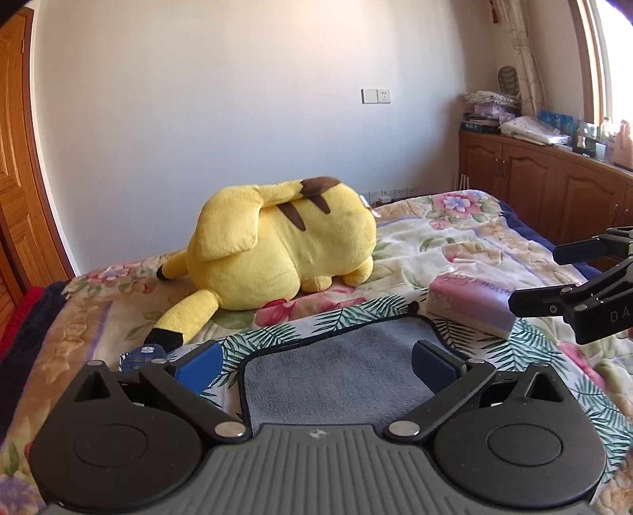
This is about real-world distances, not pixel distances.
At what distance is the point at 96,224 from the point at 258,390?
1593mm

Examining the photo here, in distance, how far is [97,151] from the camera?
1126 mm

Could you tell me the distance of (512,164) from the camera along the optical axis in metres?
1.26

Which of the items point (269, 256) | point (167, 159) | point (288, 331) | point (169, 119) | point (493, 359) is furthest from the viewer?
point (167, 159)

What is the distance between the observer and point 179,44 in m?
1.00

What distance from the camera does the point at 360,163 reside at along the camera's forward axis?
5.136 ft

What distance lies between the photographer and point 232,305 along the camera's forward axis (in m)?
0.52

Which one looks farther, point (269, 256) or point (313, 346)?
point (269, 256)

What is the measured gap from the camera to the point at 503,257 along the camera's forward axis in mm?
641

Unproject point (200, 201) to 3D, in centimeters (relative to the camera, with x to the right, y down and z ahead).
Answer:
(-63.7, -39.1, 144.4)

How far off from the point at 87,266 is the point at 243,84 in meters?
1.39

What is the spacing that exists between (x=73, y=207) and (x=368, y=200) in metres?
1.76

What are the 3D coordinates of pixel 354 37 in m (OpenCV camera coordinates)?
(0.184, -1.278, 1.196)

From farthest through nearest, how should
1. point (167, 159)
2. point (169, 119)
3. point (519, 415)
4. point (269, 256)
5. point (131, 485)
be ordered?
point (167, 159) → point (169, 119) → point (269, 256) → point (519, 415) → point (131, 485)

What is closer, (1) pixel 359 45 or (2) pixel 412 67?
(1) pixel 359 45

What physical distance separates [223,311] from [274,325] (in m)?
0.12

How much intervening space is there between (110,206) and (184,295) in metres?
1.18

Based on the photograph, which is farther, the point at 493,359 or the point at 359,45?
the point at 359,45

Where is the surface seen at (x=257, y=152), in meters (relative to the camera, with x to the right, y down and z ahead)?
(-0.325, -0.632, 1.403)

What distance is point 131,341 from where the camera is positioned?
47.6 centimetres

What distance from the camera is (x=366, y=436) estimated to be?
58 millimetres

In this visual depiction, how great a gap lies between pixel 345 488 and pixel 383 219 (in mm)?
861

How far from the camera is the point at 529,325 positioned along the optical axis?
0.41 m
